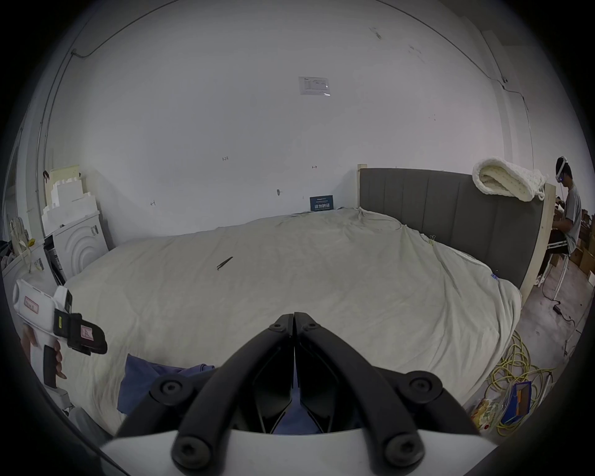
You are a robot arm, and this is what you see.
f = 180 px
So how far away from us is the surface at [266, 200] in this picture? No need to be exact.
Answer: 120 centimeters
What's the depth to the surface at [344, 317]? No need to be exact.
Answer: 36 centimeters
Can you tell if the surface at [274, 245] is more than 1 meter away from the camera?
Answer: No
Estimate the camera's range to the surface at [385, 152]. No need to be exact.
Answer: 122 centimeters
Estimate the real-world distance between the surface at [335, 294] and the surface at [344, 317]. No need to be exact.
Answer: 8 centimeters
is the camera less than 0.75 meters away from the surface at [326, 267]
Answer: Yes
